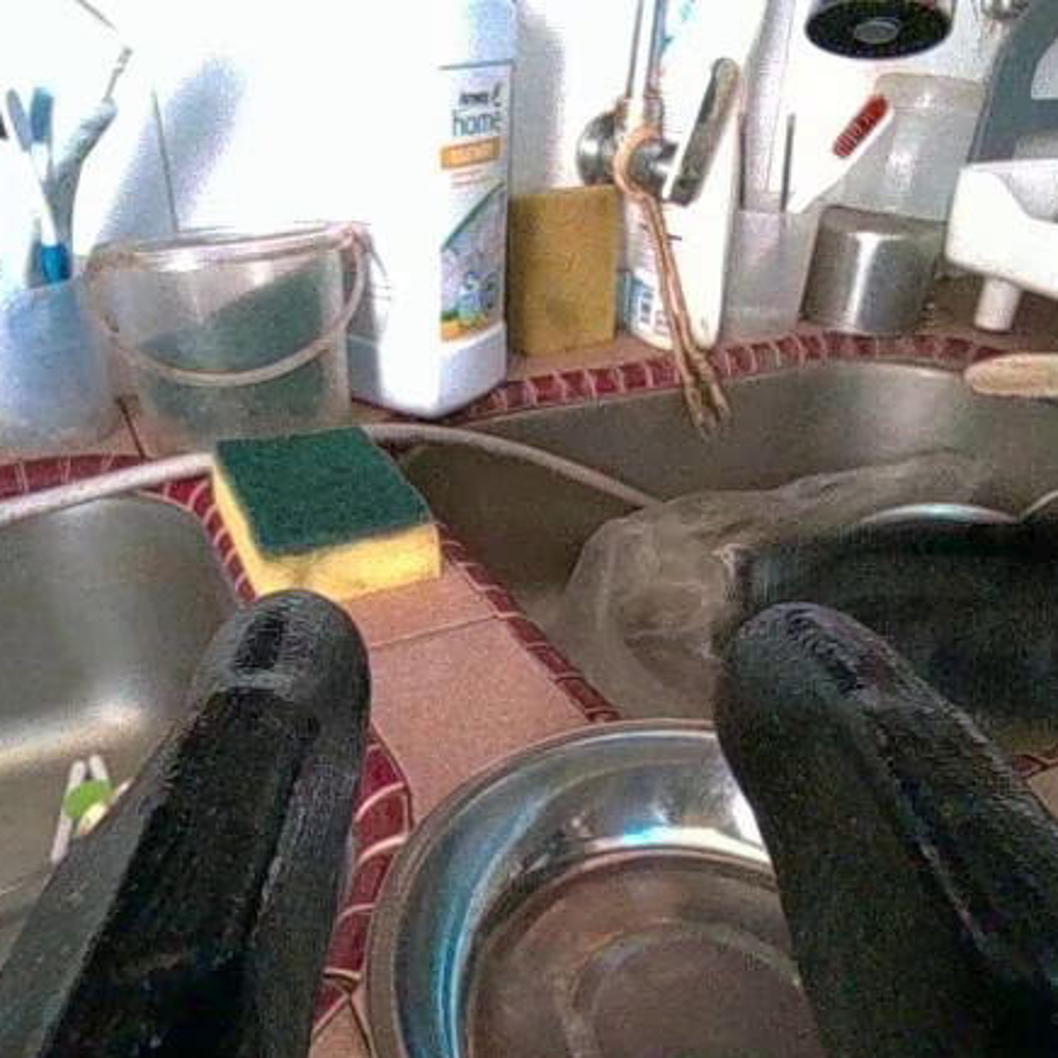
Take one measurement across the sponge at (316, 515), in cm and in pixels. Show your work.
Actual size ≈ 7.7 cm
Edges: (226, 525), (424, 505)
Size in pixels = √((424 − 226)² + (525 − 505)²) = 199 px
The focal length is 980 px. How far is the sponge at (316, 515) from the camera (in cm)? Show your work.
Depth = focal length × actual size ÷ size in pixels = 980 × 7.7 ÷ 199 = 37.9 cm
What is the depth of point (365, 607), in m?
0.356
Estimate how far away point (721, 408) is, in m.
0.601
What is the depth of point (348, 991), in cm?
22.1
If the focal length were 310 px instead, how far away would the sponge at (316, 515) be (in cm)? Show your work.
Depth = focal length × actual size ÷ size in pixels = 310 × 7.7 ÷ 199 = 12.0 cm
